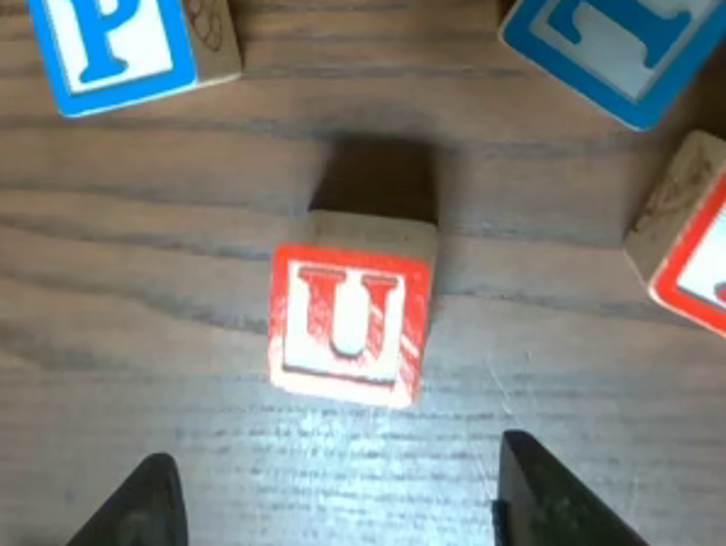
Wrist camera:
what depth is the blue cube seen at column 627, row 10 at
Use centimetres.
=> 13.0
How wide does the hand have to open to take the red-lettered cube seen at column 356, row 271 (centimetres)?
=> 3.0
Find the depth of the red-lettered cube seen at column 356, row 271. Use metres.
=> 0.150
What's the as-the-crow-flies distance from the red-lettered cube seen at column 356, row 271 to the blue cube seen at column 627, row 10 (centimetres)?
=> 6.5
